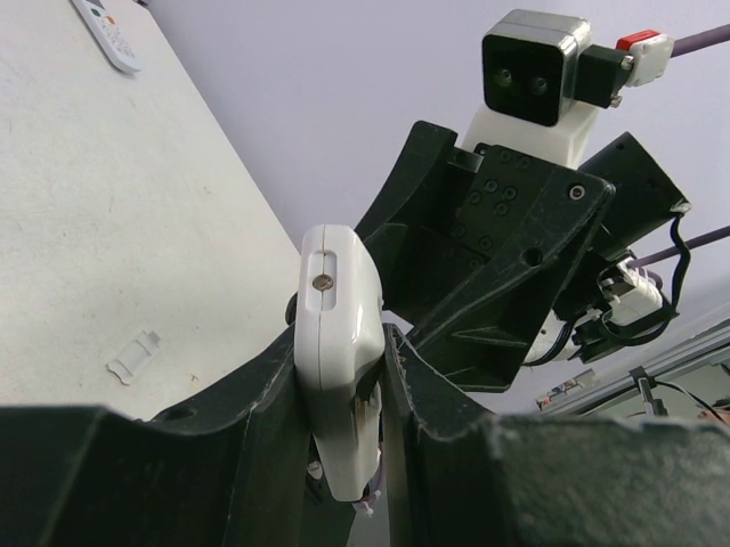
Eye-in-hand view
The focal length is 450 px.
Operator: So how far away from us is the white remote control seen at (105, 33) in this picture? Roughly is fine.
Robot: about 58 centimetres
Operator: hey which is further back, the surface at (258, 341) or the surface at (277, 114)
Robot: the surface at (277, 114)
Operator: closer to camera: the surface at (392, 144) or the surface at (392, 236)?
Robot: the surface at (392, 236)
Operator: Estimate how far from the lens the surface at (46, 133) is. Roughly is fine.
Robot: about 42 centimetres
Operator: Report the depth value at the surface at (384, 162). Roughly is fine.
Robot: about 80 centimetres
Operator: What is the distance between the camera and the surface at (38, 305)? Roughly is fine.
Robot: about 32 centimetres
